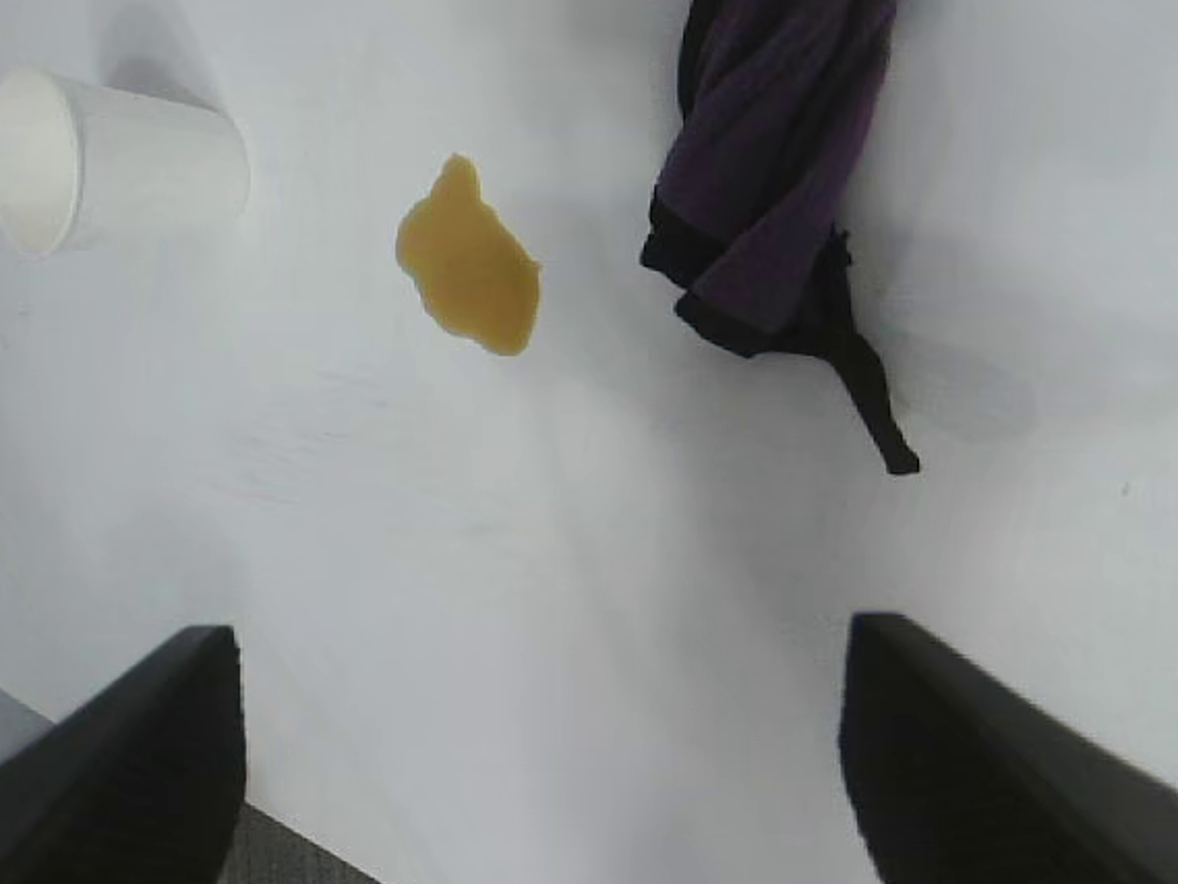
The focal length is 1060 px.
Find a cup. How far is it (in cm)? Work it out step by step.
Position in the image: (112, 160)
Endpoints: (118, 90), (118, 243)
Size in the image = 243 - 90 = 153 px
Physical size ~ 5.7 cm
Depth = focal length * physical size / size in the image = 1060 * 5.7 / 153 = 39.5 cm
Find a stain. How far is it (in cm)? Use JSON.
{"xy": [468, 261], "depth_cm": 36.8}
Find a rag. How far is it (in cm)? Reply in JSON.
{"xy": [785, 139], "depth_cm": 26.3}
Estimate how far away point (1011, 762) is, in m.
0.086
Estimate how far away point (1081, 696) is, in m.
0.259
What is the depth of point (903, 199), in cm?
27.2
